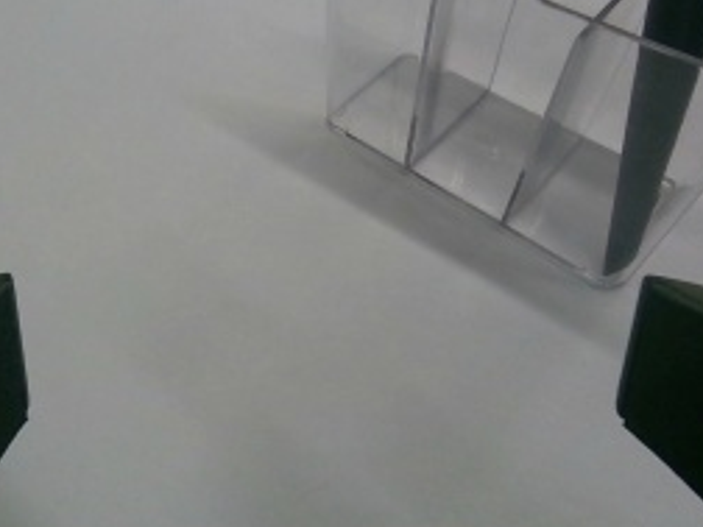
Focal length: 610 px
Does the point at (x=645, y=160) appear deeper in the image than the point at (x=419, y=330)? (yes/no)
No
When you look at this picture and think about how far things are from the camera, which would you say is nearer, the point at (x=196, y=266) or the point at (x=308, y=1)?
The point at (x=196, y=266)
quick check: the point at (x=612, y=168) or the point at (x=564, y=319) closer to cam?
The point at (x=612, y=168)
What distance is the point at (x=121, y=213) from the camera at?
Around 8.9 inches
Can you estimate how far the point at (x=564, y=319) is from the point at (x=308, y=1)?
Around 7.7 inches
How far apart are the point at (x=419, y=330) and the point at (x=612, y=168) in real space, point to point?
Around 2.9 inches
